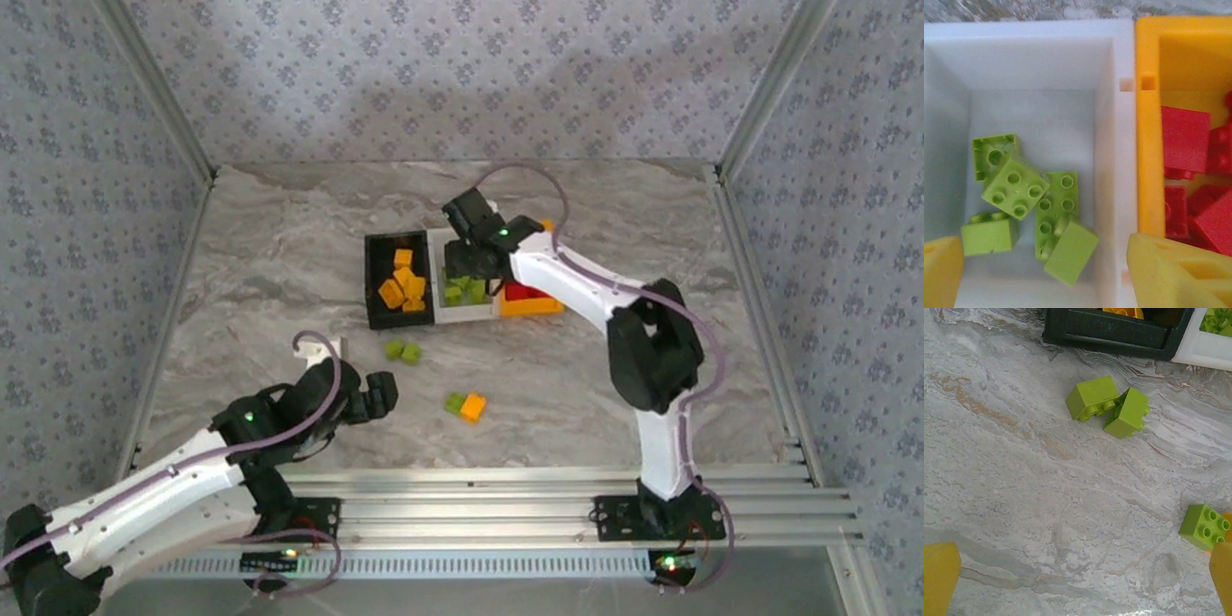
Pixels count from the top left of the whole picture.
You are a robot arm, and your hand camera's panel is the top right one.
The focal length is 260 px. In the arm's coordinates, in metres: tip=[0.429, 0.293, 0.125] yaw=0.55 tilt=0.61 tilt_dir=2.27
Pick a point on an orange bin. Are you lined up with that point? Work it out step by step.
Orange bin: at (1147, 157)
Spot straight below the gripper: (1055, 226)
Error right in the picture ≈ 0.045 m
Error up in the picture ≈ 0.035 m
Picture right, in the arm's axes = (cos(yaw), sin(yaw)) = (cos(0.55), sin(0.55)) = (0.853, 0.523)
Picture up, in the arm's axes = (-sin(yaw), cos(yaw)) = (-0.523, 0.853)
Move = error right × picture right + error up × picture up = 0.045 × (0.853, 0.523) + 0.035 × (-0.523, 0.853) = (0.020, 0.053) m
New position = tip + move = (0.429, 0.293) + (0.020, 0.053) = (0.449, 0.346) m
Distance to move = √(0.020² + 0.053²) = 0.057 m
Lined up (within 0.02 m)? 0.057 ≥ 0.02, so no
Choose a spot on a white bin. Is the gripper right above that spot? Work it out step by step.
White bin: at (1114, 123)
Spot straight below the gripper: (1055, 226)
Error right in the picture ≈ 0.031 m
Error up in the picture ≈ 0.051 m
Picture right, in the arm's axes = (cos(yaw), sin(yaw)) = (cos(0.55), sin(0.55)) = (0.853, 0.523)
Picture up, in the arm's axes = (-sin(yaw), cos(yaw)) = (-0.523, 0.853)
Move = error right × picture right + error up × picture up = 0.031 × (0.853, 0.523) + 0.051 × (-0.523, 0.853) = (0.000, 0.060) m
New position = tip + move = (0.429, 0.293) + (0.000, 0.060) = (0.429, 0.353) m
Distance to move = √(0.000² + 0.060²) = 0.060 m
Lined up (within 0.02 m)? 0.060 ≥ 0.02, so no
